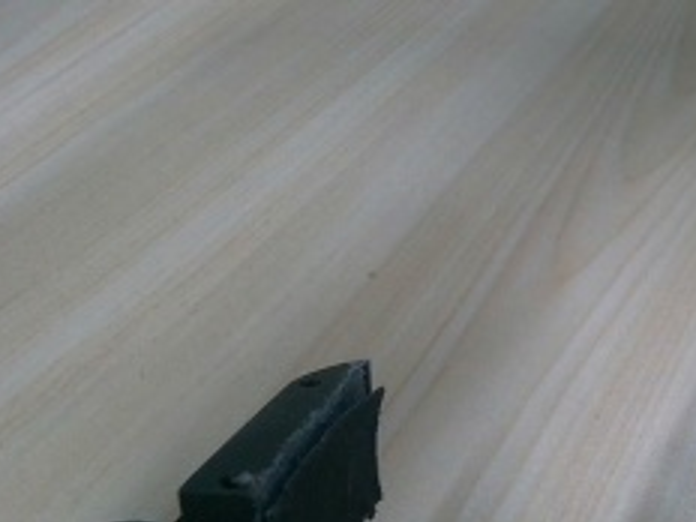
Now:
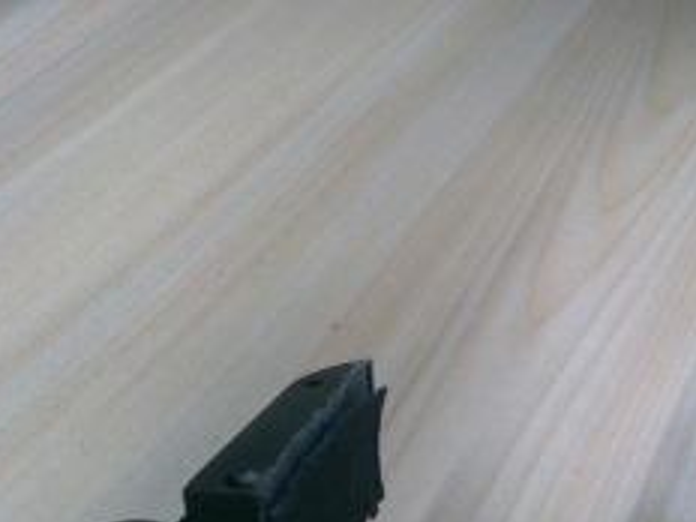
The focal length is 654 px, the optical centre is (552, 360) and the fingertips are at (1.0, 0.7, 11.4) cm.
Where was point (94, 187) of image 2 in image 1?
[126, 164]
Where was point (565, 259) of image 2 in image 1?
[589, 223]
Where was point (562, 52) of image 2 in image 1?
[593, 33]
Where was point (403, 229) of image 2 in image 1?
[436, 193]
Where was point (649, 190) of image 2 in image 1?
[672, 162]
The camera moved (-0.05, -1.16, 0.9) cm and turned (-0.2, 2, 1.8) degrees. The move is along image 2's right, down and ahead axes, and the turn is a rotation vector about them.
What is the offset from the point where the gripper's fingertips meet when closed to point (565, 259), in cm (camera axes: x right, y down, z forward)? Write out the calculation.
Match in image 1: (589, 223)
Lens distortion: small
With the camera's turn undone = (589, 223) rotated by (0.2, -2, -1.8) degrees = (562, 220)
Disparity in y = 220 - 259 = -39 px
Pixels from centre = 220 - 360 = -140 px
Depth = (focal length * move down - pixels from centre * move ahead) / disparity = (654 * (-1.16) - (-140) * 0.9) / (-39) = (-758.64 - (-126)) / (-39) = -632.64 / (-39) = 16.2 cm
Right of the camera = (x - centre x) * depth / focal length = (565 - 552) * 16.2 / 654 = 0.3 cm
Down from the camera = (y - centre y) * depth / focal length = (259 - 360) * 16.2 / 654 = -2.5 cm
Offset = (right, down, depth) - fingertips = (0.3, -2.5, 16.2) - (1.0, 0.7, 11.4) = (-0.7, -3.2, 4.8) cm
If I closed now, would that point be between the fingertips? no
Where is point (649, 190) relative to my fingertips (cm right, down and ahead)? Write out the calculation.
Match in image 1: (672, 162)
Lens distortion: small
With the camera's turn undone = (672, 162) rotated by (0.2, -2, -1.8) degrees = (642, 157)
Disparity in y = 157 - 190 = -33 px
Pixels from centre = 157 - 360 = -203 px
Depth = (focal length * move down - pixels from centre * move ahead) / disparity = (654 * (-1.16) - (-203) * 0.9) / (-33) = (-758.64 - (-182.7)) / (-33) = -575.94 / (-33) = 17.5 cm
Right of the camera = (x - centre x) * depth / focal length = (649 - 552) * 17.5 / 654 = 2.6 cm
Down from the camera = (y - centre y) * depth / focal length = (190 - 360) * 17.5 / 654 = -4.5 cm
Offset = (right, down, depth) - fingertips = (2.6, -4.5, 17.5) - (1.0, 0.7, 11.4) = (1.6, -5.2, 6.1) cm
If I closed now, would that point be between the fingertips? no
